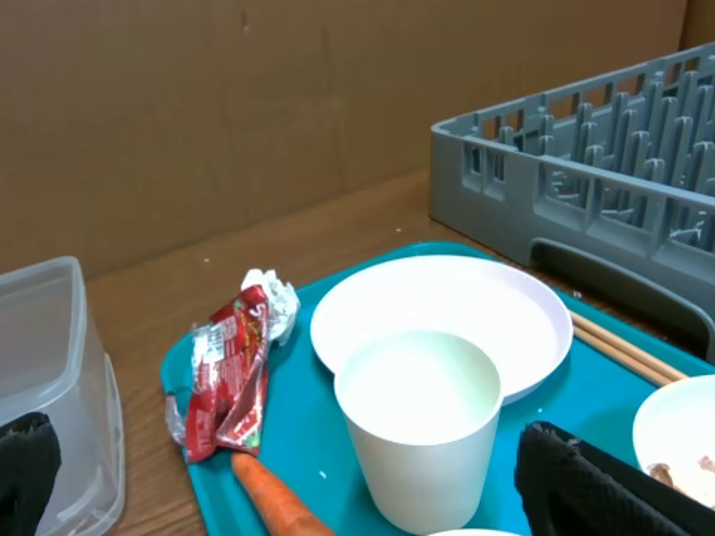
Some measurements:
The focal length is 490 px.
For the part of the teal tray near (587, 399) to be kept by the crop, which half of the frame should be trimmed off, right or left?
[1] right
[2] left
2
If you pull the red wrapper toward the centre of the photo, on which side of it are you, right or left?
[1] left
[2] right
2
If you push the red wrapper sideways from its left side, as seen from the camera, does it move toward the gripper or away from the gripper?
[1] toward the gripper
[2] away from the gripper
1
